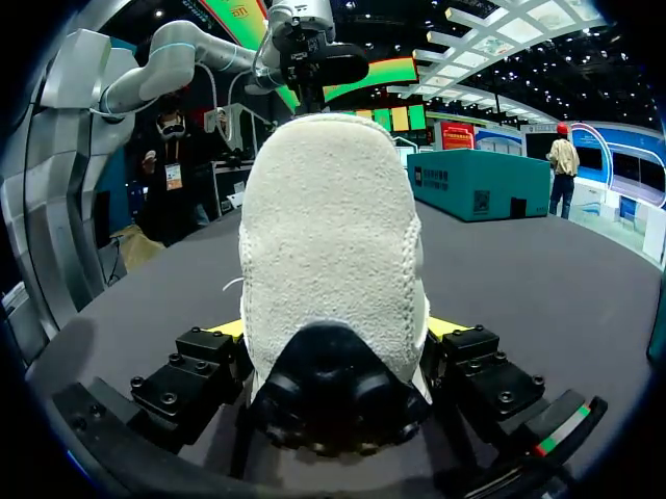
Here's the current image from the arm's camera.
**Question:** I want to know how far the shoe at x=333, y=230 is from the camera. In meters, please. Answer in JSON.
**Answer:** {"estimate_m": 0.068}

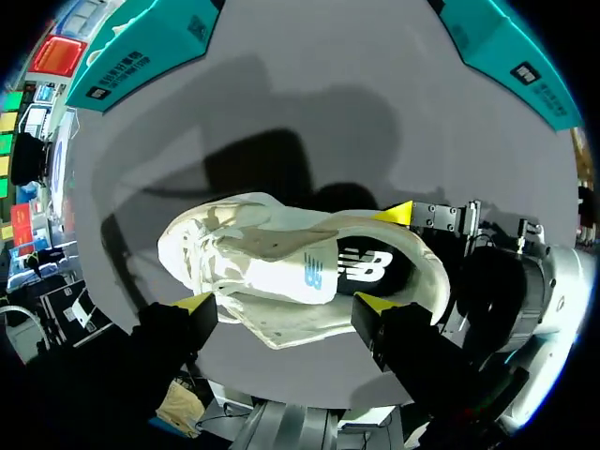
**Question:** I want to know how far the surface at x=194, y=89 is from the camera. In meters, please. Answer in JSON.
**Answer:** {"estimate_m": 0.215}

